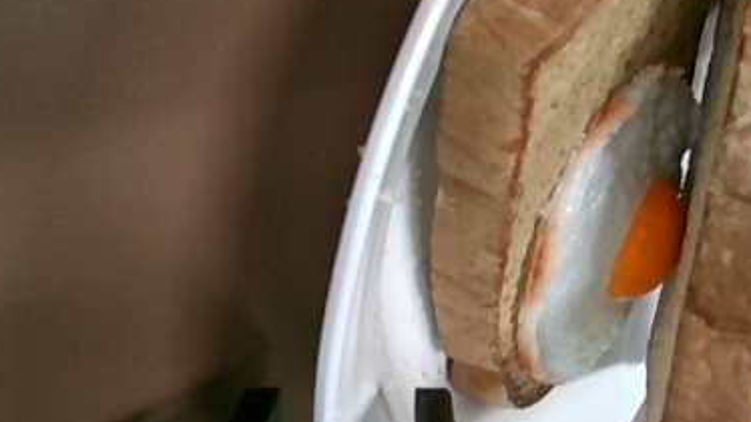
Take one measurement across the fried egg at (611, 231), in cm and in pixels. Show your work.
True span ≈ 7.6 cm
Edges: (537, 375), (688, 84)
Span in pixels = sqrt((688 - 537)^2 + (375 - 84)^2) = 328 px
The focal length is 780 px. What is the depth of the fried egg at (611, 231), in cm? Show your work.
Depth = focal length * true span / span in pixels = 780 * 7.6 / 328 = 18.1 cm
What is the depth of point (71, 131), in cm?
10.6
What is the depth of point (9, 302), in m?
0.106
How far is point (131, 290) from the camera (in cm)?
12.2
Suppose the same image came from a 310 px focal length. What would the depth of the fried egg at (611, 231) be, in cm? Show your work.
Depth = focal length * true span / span in pixels = 310 * 7.6 / 328 = 7.2 cm
